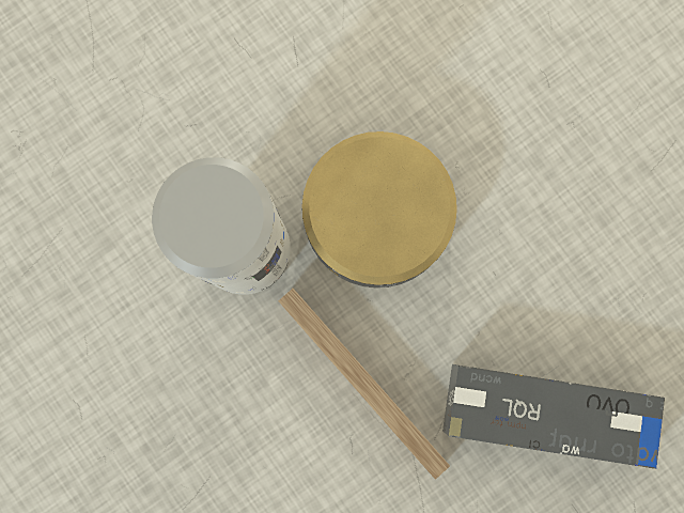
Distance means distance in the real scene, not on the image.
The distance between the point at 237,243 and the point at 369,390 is 6 inches.
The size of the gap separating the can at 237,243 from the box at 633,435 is 4 inches.
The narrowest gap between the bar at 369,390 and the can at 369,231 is 1 inch.
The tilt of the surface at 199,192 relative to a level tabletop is 0°.
